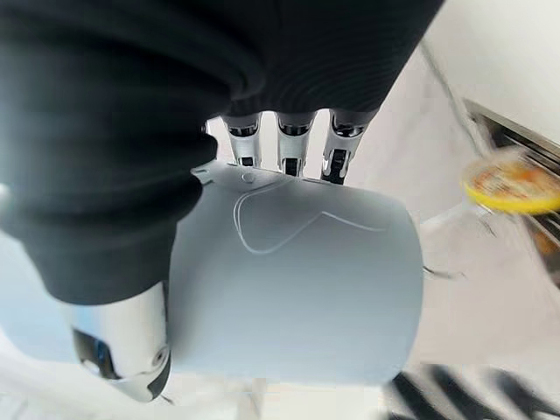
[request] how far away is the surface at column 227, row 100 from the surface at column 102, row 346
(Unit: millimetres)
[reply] 67
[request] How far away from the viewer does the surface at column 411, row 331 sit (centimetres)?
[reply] 10.8
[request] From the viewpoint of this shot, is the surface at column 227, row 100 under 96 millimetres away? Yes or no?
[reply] yes
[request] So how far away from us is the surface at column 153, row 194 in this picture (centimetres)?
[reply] 5.7
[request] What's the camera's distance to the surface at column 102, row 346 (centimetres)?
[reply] 7.0
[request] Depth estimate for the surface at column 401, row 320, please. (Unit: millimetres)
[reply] 105
